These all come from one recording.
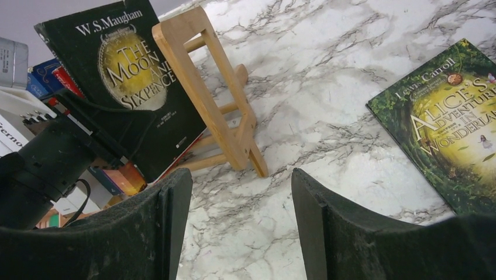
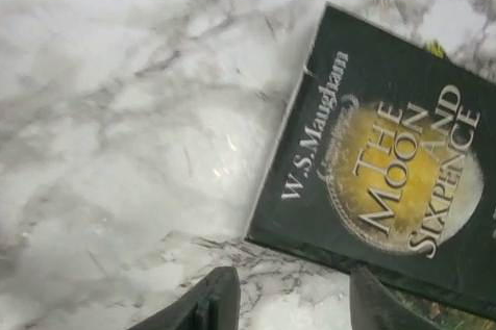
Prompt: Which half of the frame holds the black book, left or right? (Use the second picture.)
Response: Right

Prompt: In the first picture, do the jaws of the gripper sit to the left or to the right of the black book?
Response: Right

